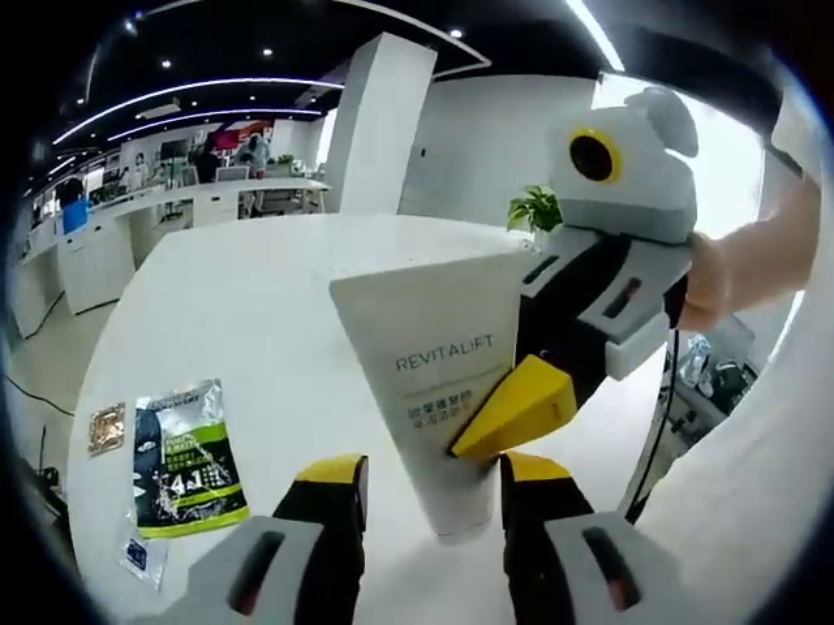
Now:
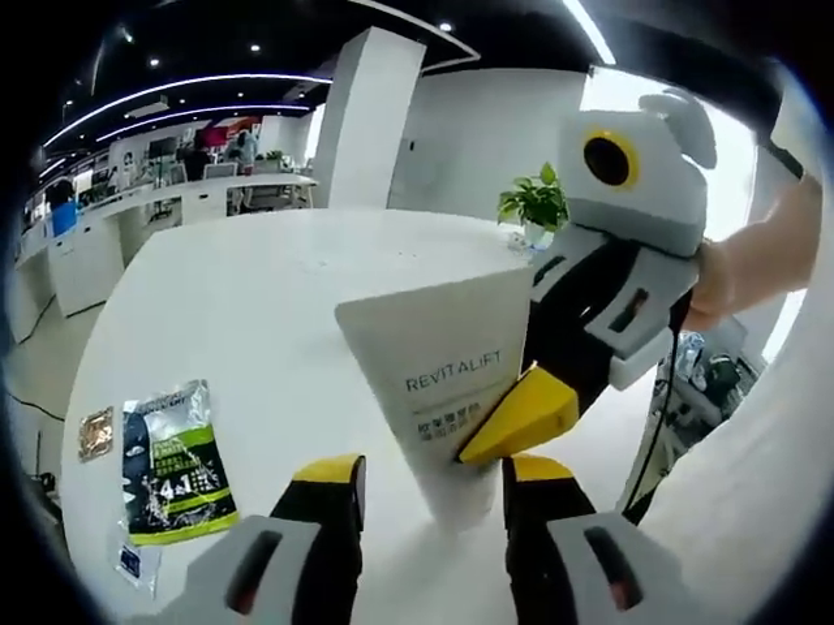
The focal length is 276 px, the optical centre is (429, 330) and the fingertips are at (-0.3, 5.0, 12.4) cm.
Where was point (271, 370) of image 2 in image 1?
[282, 372]
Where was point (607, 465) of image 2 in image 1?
[609, 471]
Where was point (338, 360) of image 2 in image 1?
[345, 363]
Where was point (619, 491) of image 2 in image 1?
[619, 497]
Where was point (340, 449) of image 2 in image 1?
[344, 451]
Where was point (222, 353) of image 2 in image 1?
[234, 353]
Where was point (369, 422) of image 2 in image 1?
[374, 426]
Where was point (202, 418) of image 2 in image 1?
[215, 416]
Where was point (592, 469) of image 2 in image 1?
[594, 476]
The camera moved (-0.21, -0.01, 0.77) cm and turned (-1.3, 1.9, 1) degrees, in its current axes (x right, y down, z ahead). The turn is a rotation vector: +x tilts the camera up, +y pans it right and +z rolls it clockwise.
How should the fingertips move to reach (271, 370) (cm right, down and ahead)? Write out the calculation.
Same point in image 1: (282, 372)
Lens distortion: too large to triangulate
Depth ~ 25.5 cm
Right of the camera ~ -16.6 cm
Down from the camera ~ 4.2 cm
Offset = (right, down, depth) - fingertips = (-16.6, 4.2, 25.5) - (-0.3, 5.0, 12.4) = (-16.3, -0.8, 13.1) cm
Between the fingers? no
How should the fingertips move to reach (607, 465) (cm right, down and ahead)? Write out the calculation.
Same point in image 1: (609, 471)
Lens distortion: too large to triangulate
Depth ~ 23.5 cm
Right of the camera ~ 20.1 cm
Down from the camera ~ 15.2 cm
Offset = (right, down, depth) - fingertips = (20.1, 15.2, 23.5) - (-0.3, 5.0, 12.4) = (20.4, 10.2, 11.1) cm
Between the fingers? no
